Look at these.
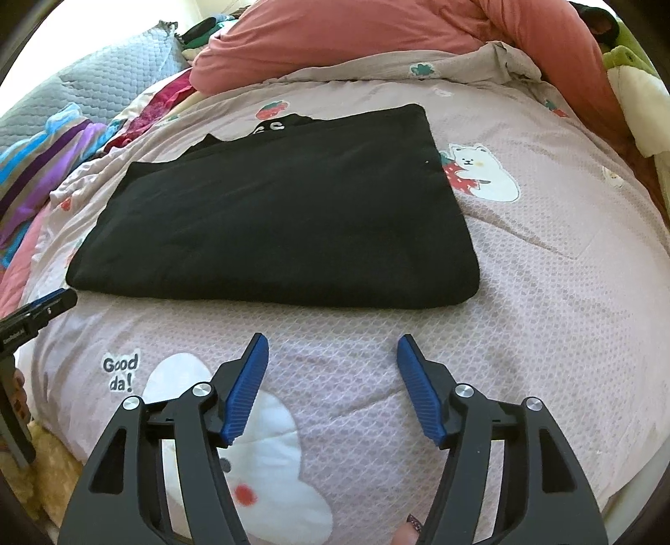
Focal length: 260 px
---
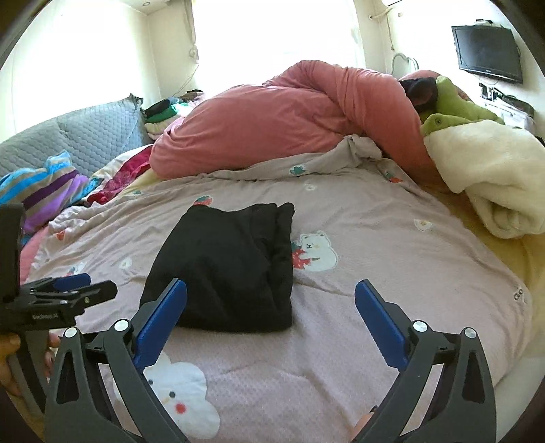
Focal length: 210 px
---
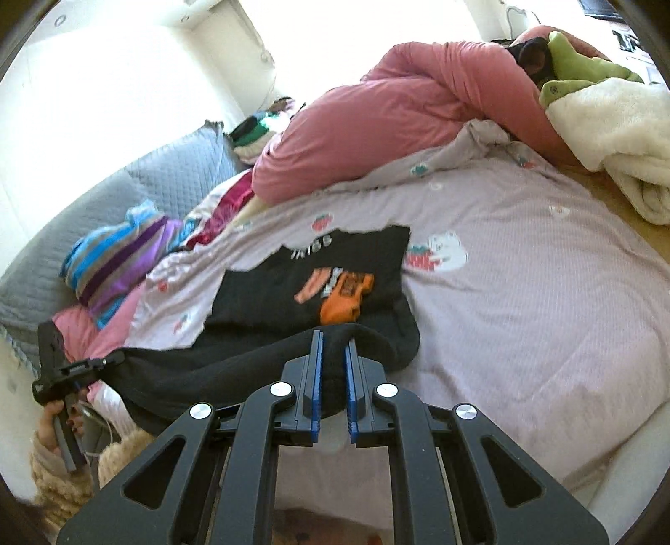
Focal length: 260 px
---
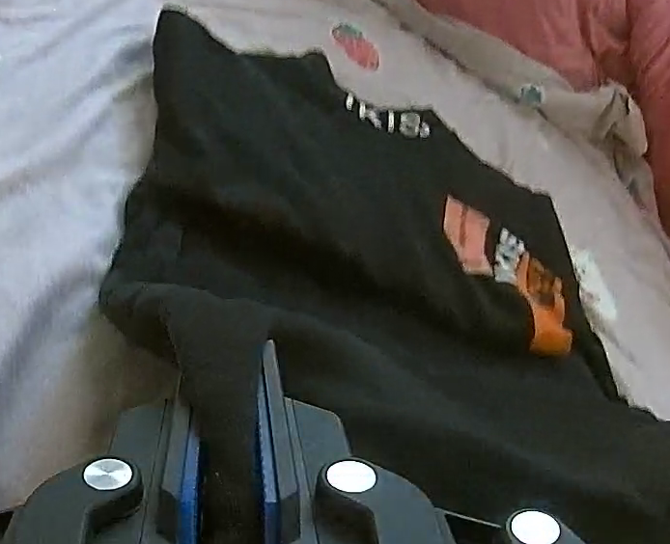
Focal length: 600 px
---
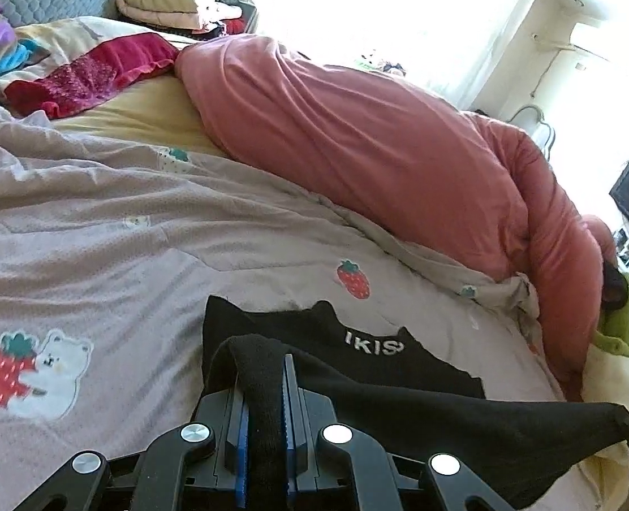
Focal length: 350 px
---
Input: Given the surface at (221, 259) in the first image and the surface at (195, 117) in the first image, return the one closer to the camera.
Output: The surface at (221, 259) in the first image.
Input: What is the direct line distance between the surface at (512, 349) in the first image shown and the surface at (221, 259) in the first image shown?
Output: 17.6 centimeters.
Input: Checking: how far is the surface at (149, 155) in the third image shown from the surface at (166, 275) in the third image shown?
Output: 109.5 centimeters.
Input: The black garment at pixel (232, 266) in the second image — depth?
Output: 24.5 centimeters.
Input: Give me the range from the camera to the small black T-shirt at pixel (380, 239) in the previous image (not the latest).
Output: 35.8 centimeters.
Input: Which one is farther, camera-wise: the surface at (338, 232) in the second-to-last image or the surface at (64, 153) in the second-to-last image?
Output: The surface at (338, 232) in the second-to-last image.
